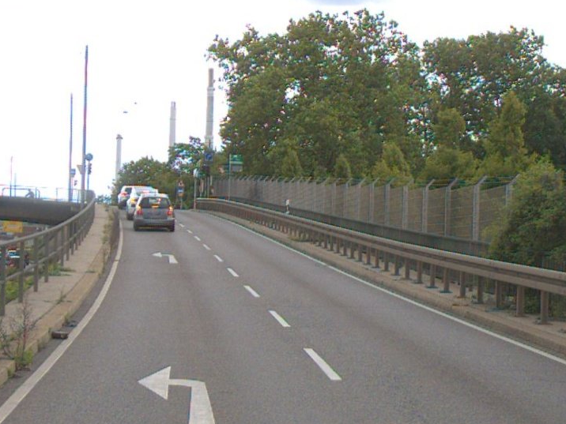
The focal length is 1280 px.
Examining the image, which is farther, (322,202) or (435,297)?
(322,202)

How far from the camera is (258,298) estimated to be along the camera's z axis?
80.2ft

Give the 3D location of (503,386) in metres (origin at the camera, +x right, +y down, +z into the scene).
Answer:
(2.21, 1.67, 12.82)

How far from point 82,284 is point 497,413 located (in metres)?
15.4

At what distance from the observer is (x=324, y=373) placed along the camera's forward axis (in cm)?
1357

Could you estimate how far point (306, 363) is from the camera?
1442 centimetres

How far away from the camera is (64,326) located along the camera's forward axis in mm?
17841

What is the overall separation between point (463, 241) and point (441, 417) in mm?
17022

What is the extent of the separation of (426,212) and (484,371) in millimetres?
18591

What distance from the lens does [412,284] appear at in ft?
91.8

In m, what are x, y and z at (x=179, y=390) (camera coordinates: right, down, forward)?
(-0.98, 1.61, 12.02)

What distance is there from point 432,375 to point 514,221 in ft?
32.0

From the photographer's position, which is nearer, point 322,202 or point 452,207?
point 452,207

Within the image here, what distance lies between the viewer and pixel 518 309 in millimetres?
21264

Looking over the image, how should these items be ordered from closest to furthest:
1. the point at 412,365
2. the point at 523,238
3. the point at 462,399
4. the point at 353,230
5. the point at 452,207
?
the point at 462,399 < the point at 412,365 < the point at 523,238 < the point at 452,207 < the point at 353,230

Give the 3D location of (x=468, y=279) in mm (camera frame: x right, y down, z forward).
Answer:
(3590, 1259, 24815)

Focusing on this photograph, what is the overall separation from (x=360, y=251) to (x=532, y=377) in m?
22.9

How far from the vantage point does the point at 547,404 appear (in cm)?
1167

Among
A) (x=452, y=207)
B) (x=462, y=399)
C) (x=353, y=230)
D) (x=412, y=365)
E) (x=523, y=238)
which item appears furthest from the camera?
(x=353, y=230)

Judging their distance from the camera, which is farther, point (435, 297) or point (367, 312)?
point (435, 297)

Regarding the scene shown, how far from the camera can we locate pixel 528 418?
10.7 metres

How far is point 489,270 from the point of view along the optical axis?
22.6 metres

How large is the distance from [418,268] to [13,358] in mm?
21460
